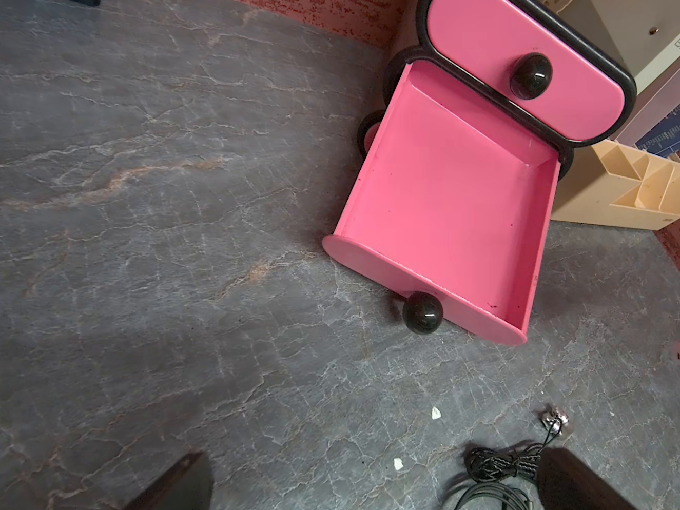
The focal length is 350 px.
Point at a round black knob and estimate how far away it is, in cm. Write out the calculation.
Position in the image: (531, 72)
Edges: (513, 70), (550, 83)
Size in the image = sqrt((550 - 513)**2 + (83 - 70)**2) = 39 px
Real size ~ 2.9 cm
Distance from the camera = focal length * real size / size in the image = 350 * 2.9 / 39 = 26.0 cm
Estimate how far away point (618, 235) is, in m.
0.567
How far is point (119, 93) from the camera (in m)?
0.280
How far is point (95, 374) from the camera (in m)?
0.189
